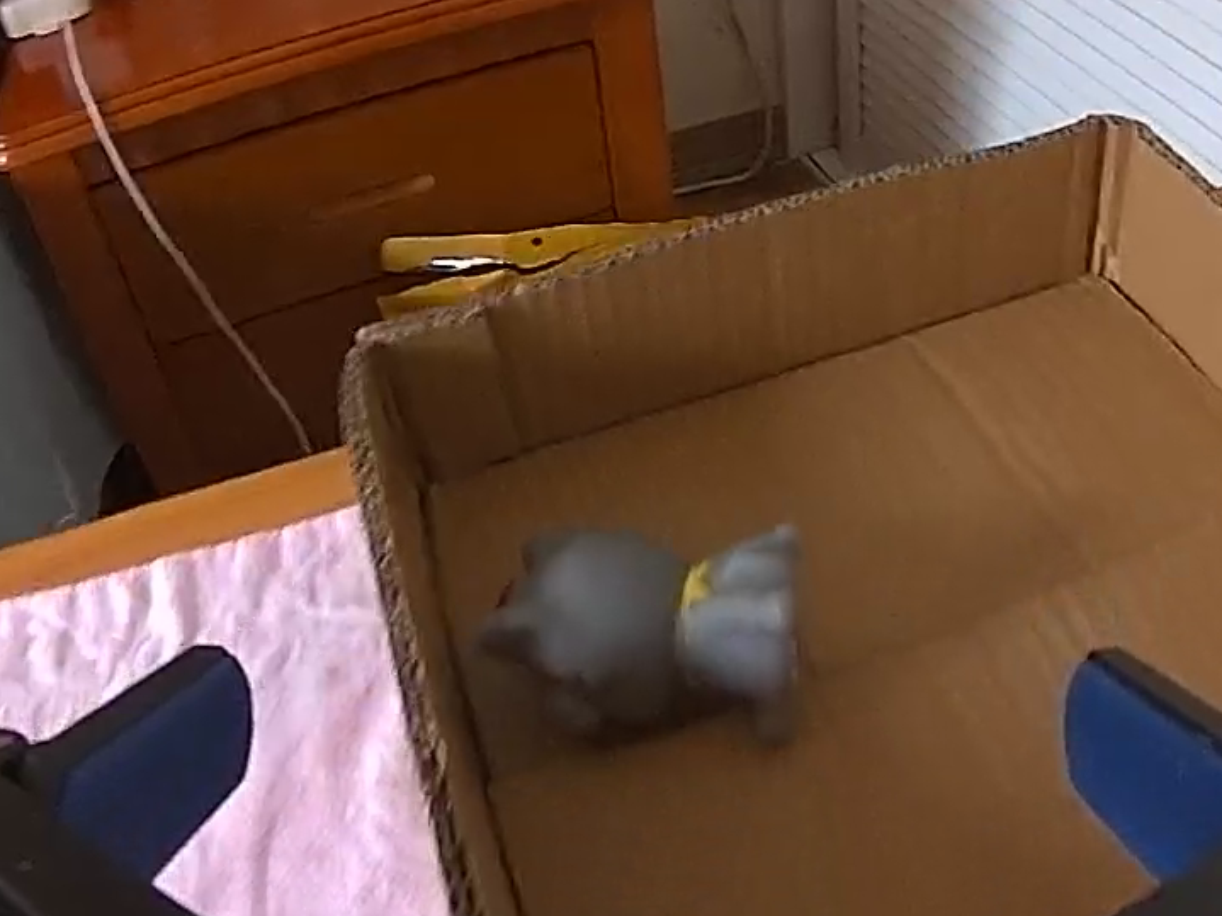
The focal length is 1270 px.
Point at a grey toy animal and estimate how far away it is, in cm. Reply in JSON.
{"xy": [631, 633], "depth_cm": 27.8}
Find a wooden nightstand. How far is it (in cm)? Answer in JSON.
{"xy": [318, 96], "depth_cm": 82.0}
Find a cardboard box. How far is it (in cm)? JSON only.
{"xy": [1046, 410], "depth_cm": 36.9}
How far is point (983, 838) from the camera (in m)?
0.265
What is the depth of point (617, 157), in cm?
95.4
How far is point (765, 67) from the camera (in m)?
1.412
